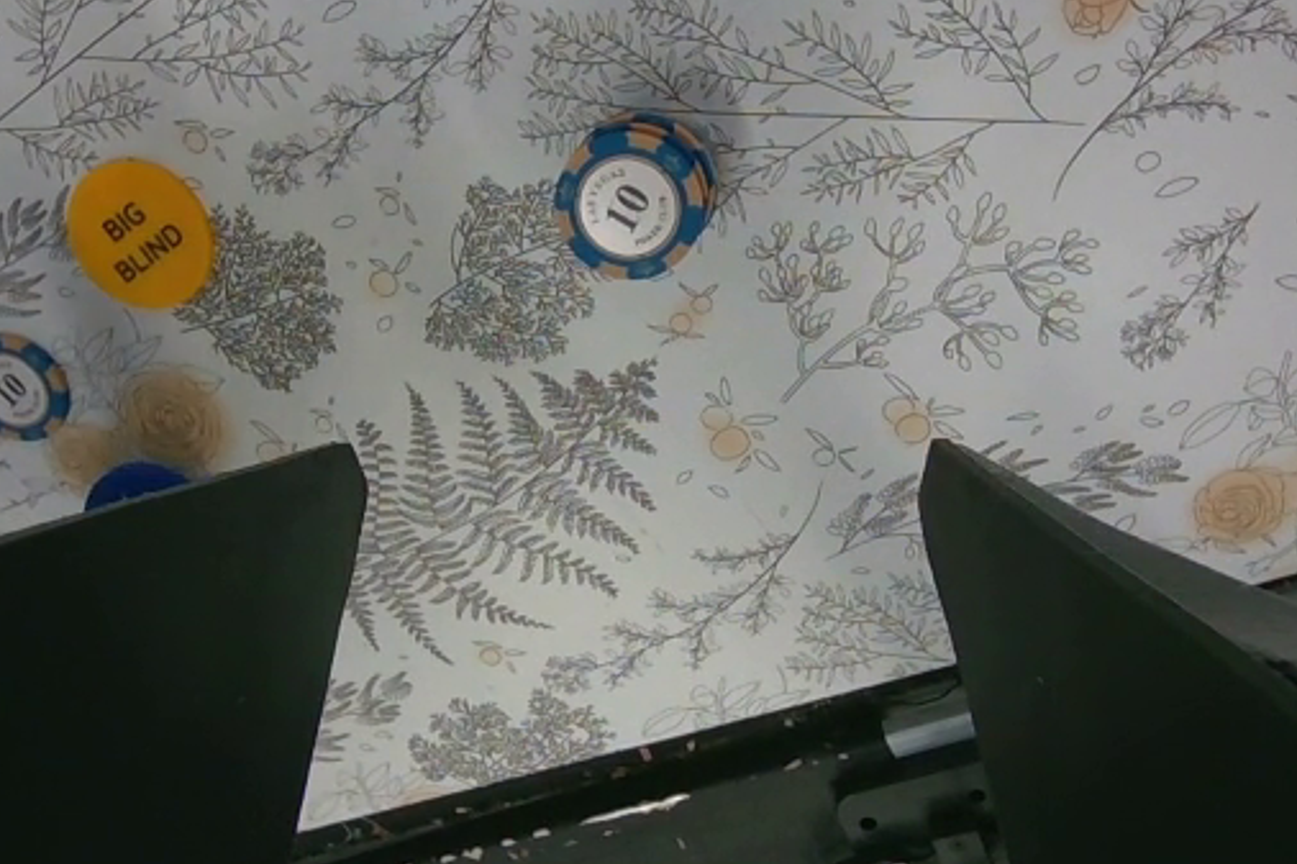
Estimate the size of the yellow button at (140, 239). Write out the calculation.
True size ≈ 4.8 cm
Opposite edges: (140, 160), (140, 306)
Size in the image = 306 − 160 = 146 px
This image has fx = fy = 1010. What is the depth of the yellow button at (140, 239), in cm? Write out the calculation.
Distance = focal length × true size / size in the image = 1010 × 4.8 / 146 = 33.2 cm
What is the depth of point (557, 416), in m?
0.33
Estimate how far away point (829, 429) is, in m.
0.32
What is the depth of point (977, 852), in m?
0.35
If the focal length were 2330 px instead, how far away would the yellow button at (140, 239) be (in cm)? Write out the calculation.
Distance = focal length × true size / size in the image = 2330 × 4.8 / 146 = 76.6 cm
